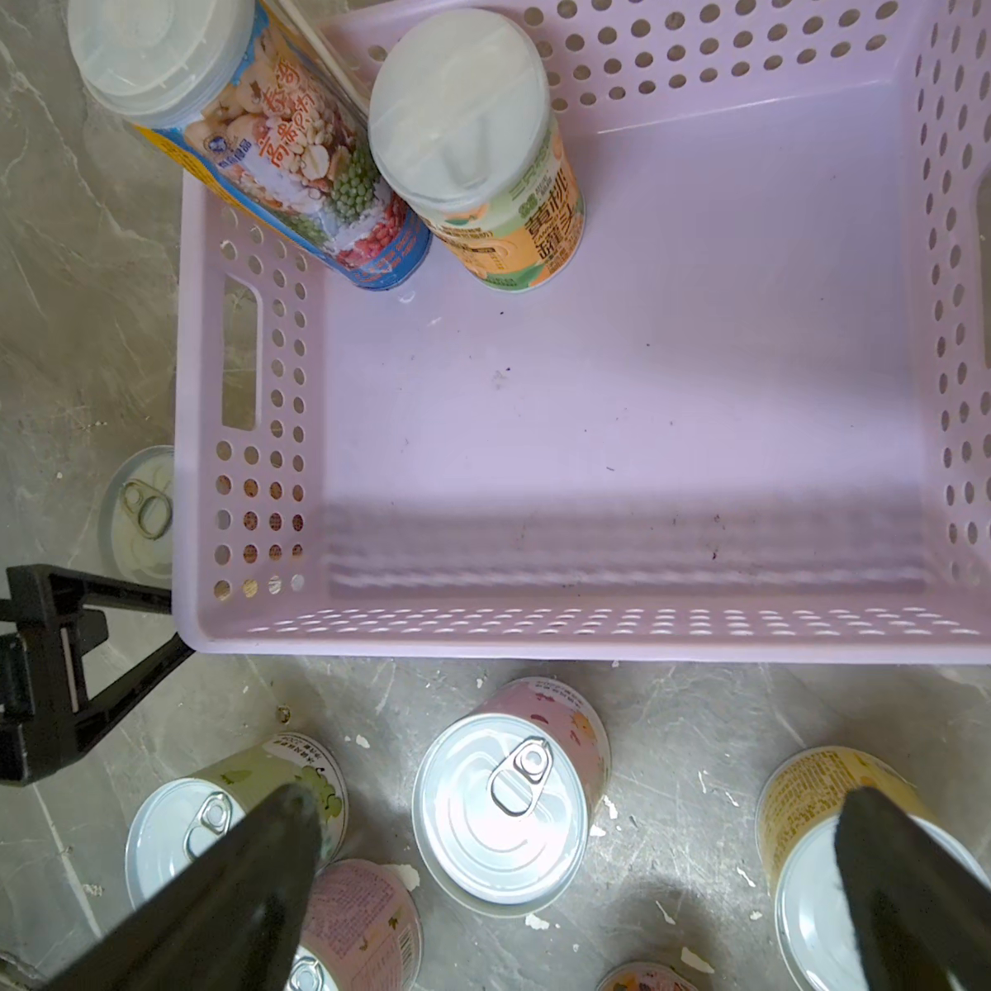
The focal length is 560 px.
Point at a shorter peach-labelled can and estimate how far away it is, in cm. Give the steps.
Position in the image: (477, 145)
Endpoints: (385, 179), (558, 128)
Size in the image = sqrt((558 - 385)^2 + (179 - 128)^2) = 180 px
Actual size: about 7.3 cm
Distance = focal length * actual size / size in the image = 560 * 7.3 / 180 = 22.7 cm
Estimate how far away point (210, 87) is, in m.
0.187
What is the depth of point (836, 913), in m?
0.200
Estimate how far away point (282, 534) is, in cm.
29.6
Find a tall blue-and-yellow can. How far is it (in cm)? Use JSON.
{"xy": [271, 145], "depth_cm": 21.5}
